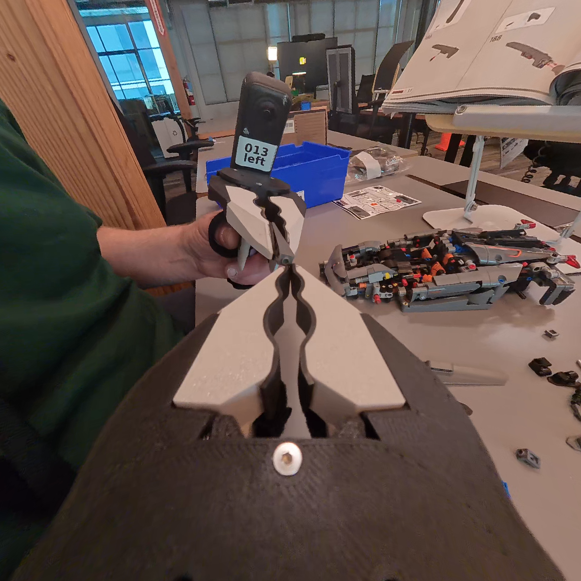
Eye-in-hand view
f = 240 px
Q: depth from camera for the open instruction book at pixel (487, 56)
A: Estimated at 0.321 meters.
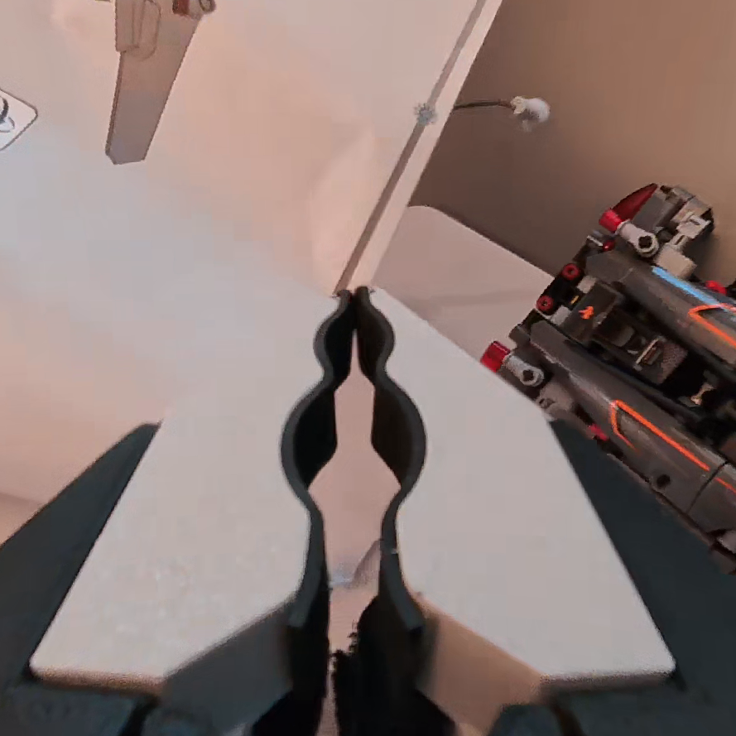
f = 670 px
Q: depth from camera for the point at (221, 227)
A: Estimated at 0.139 meters.
